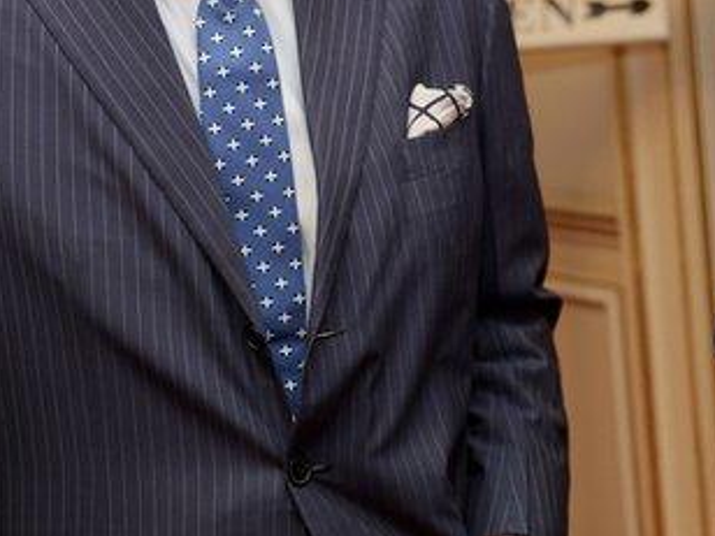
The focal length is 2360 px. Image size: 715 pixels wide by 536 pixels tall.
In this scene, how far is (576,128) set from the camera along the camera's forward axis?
3.82 metres

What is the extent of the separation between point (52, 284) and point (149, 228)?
3.2 inches

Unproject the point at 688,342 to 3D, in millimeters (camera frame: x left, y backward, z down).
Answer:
(-517, -3671, 116)

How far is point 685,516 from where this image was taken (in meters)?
3.76

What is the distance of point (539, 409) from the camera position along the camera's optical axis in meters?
1.97

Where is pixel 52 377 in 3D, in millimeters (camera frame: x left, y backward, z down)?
(225, -1765, 80)

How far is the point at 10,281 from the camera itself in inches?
69.2

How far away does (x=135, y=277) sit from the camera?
1.74m

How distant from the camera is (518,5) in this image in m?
3.57

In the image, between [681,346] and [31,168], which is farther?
[681,346]

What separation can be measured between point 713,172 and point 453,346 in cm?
172

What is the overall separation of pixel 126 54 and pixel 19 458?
313 millimetres

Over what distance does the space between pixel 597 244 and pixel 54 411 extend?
7.12 ft

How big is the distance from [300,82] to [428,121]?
109 mm

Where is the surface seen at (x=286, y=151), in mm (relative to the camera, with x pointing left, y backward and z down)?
(54, -1795, -88)

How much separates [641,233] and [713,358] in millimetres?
247

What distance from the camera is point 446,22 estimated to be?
6.28 feet

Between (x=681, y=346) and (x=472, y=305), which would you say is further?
(x=681, y=346)

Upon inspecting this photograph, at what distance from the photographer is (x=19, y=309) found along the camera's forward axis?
1.76 meters

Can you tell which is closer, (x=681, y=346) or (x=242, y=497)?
(x=242, y=497)

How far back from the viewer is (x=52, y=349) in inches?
69.3
